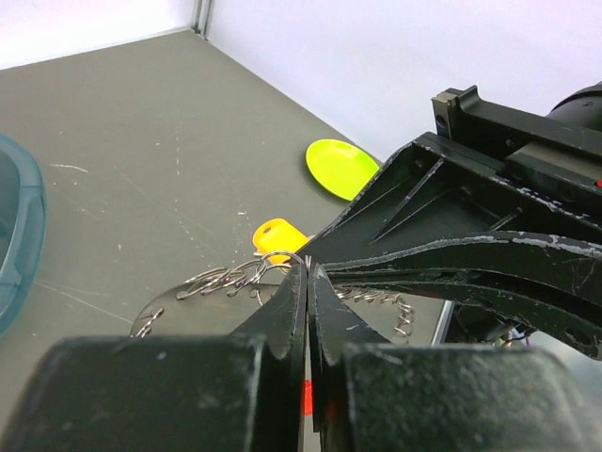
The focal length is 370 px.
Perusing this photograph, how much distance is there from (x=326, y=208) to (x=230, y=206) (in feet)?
0.510

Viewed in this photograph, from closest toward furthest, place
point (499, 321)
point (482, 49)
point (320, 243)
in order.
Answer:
point (320, 243)
point (499, 321)
point (482, 49)

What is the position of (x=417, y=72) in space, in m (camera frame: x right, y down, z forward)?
(0.203, -0.279, 0.666)

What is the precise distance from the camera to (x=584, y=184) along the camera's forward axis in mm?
107

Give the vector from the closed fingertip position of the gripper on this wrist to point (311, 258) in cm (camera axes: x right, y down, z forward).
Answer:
(0.2, -0.5, 1.6)

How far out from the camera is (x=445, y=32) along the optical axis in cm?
61.1

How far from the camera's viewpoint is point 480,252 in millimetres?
125

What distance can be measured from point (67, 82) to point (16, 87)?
2.54 inches

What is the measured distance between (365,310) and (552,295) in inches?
14.76

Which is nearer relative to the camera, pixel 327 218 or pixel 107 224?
pixel 107 224

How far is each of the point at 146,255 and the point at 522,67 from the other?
2.055ft

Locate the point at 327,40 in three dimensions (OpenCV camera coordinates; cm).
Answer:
(4.3, -36.5, 71.5)

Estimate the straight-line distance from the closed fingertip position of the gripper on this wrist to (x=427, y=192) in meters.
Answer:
0.062

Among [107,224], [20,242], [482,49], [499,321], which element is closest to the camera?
[20,242]

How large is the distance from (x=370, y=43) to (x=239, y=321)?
0.556 metres

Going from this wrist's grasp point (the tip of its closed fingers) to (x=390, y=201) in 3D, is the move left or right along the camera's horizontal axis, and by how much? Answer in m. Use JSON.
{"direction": "right", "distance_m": 0.038}

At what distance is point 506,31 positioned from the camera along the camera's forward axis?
22.43 inches

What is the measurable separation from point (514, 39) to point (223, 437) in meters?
0.708

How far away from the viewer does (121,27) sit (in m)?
0.665

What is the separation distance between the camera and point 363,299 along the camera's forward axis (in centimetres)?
49.4

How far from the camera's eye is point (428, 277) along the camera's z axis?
0.483 feet

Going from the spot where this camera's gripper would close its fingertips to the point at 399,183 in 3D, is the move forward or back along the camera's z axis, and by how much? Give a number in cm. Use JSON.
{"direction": "forward", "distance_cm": 2.4}

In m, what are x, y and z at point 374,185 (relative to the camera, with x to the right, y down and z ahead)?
(0.032, -0.019, 0.172)

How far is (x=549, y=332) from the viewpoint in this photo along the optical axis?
0.132 m

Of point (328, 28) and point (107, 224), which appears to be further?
point (328, 28)

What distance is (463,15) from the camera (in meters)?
0.586

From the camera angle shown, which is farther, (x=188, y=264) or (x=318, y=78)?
(x=318, y=78)
